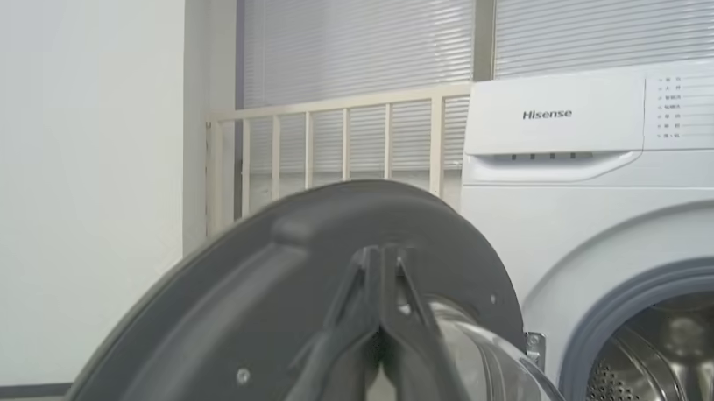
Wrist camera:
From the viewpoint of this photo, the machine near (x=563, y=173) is 48.7 cm away.
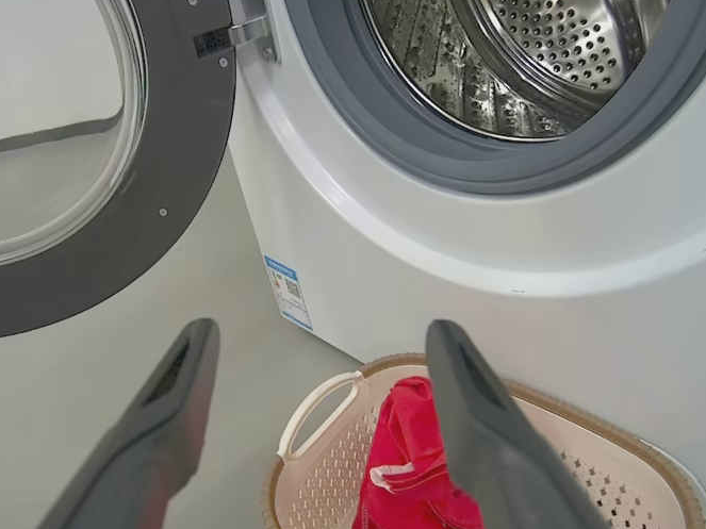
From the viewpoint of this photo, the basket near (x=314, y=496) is 47.3 cm away.
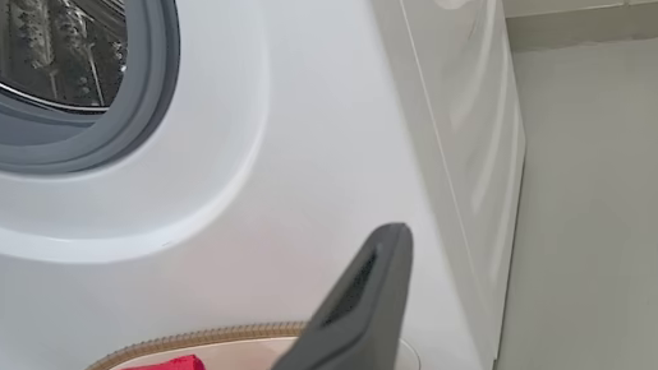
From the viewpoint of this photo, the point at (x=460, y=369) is 56.9 cm away.
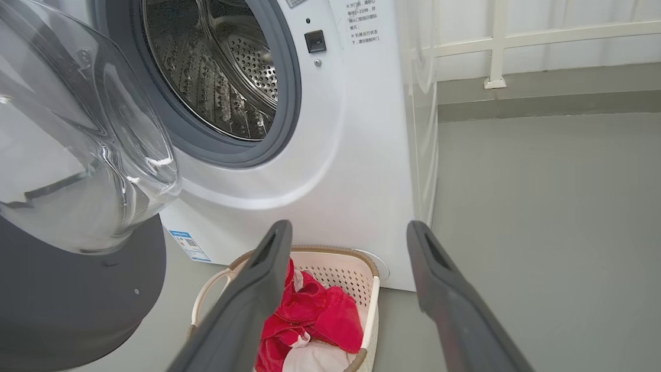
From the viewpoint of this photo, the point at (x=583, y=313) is 44.9 cm away.
